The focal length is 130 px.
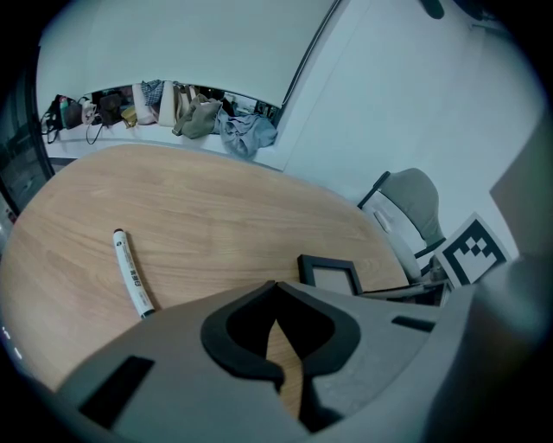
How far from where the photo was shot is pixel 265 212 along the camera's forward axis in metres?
0.233

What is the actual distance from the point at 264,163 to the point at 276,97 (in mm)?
428

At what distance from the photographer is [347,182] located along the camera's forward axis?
0.922 meters

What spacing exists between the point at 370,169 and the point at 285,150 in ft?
2.219

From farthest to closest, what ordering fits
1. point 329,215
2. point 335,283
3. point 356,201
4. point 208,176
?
1. point 356,201
2. point 329,215
3. point 208,176
4. point 335,283

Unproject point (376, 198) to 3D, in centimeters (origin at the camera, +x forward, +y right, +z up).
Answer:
(101.3, 90.6, 17.9)

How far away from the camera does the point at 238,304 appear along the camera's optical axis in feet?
0.224

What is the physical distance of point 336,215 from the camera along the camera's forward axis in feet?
1.090

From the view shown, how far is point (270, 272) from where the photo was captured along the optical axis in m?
0.159

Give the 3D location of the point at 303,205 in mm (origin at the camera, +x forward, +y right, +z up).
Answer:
(300, 64, 30)

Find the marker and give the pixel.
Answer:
[132, 272]

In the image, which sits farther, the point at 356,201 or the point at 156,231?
the point at 356,201

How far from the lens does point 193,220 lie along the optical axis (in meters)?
0.165

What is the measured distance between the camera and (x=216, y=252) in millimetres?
150

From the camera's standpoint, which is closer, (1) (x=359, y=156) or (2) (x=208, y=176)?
(2) (x=208, y=176)

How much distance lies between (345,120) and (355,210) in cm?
58.1

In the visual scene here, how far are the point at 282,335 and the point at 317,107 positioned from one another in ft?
2.828

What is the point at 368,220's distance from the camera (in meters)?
0.418
